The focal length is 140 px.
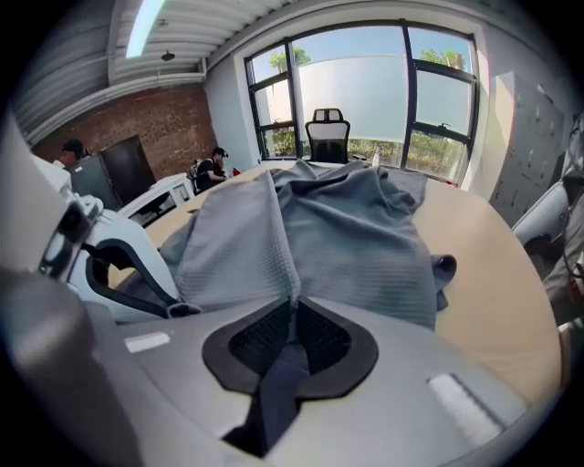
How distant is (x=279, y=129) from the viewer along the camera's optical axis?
2090mm

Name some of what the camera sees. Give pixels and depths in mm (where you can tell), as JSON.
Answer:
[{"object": "wooden table", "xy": [497, 273]}, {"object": "grey garment", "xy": [356, 228], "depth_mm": 164}]

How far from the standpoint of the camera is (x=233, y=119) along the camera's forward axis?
1.984m

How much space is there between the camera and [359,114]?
4.647 feet

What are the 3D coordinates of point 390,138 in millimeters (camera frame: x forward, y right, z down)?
(1412, 1225, -1211)

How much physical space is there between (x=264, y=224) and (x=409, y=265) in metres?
0.168

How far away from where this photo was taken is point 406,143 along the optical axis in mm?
1288

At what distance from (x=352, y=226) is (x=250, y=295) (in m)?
0.142

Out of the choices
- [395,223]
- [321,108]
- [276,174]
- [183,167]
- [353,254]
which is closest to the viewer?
[353,254]

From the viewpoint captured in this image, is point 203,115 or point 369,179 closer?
point 369,179

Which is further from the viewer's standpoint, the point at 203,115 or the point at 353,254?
the point at 203,115

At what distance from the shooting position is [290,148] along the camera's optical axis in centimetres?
221.6

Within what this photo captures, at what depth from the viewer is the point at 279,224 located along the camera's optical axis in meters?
0.160

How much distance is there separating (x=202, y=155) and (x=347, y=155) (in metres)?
2.840

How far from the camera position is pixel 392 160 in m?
1.575

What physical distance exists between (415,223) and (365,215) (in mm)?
100

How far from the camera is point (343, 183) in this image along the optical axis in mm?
237

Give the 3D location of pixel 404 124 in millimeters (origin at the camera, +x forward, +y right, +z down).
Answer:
(1201, 1349, -1324)
